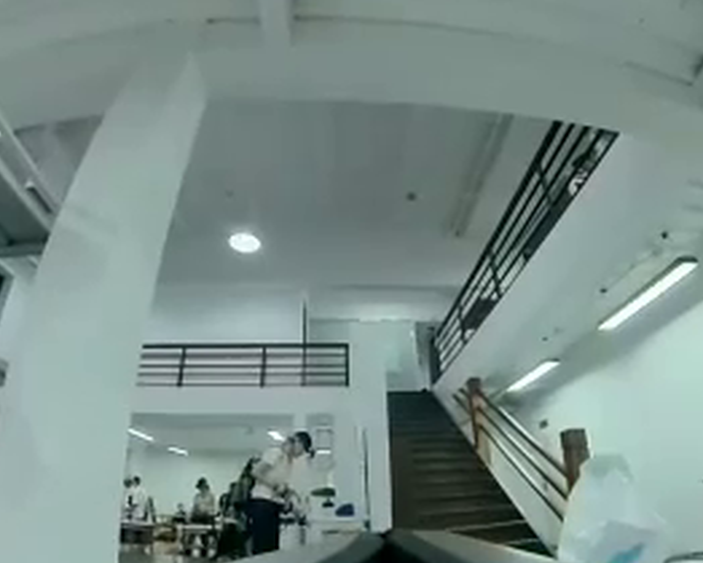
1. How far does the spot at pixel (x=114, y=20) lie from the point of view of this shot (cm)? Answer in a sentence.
The spot at pixel (x=114, y=20) appears at a camera distance of 147.4 cm.
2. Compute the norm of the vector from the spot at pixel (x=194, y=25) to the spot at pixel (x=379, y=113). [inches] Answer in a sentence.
The real-world distance between the spot at pixel (x=194, y=25) and the spot at pixel (x=379, y=113) is approximately 156.6 in.
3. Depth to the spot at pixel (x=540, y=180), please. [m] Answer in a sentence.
The spot at pixel (x=540, y=180) appears at a camera distance of 3.526 m.
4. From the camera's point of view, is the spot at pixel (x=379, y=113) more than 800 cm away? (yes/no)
No.
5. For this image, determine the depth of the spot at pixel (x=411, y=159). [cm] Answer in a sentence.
The camera is separated from the spot at pixel (x=411, y=159) by 587.8 cm.
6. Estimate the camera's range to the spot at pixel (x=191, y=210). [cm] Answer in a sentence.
The distance from the camera to the spot at pixel (x=191, y=210) is 651.8 cm.
